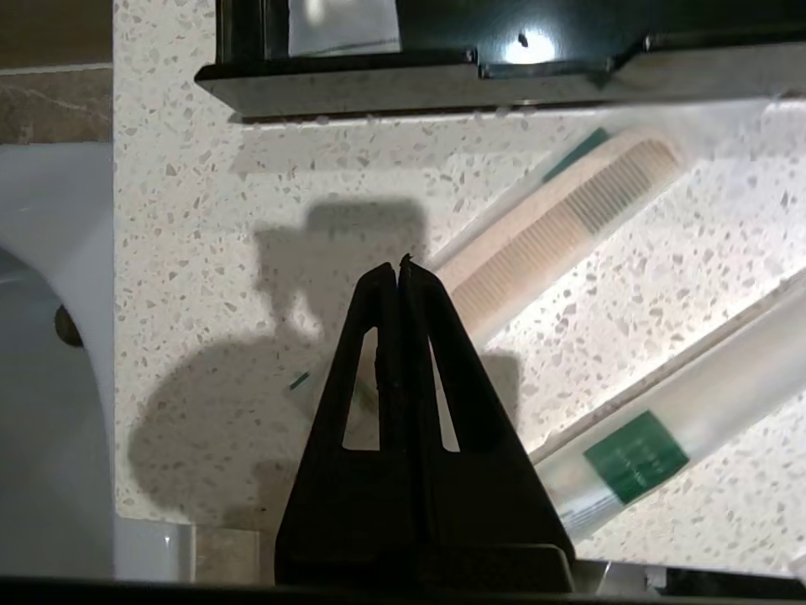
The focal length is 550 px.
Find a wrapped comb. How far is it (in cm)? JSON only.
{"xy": [553, 228], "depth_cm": 19.9}
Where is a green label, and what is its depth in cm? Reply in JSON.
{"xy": [637, 457], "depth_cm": 18.7}
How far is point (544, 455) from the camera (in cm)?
20.7
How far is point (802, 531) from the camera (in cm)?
19.3
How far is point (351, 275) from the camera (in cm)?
21.6
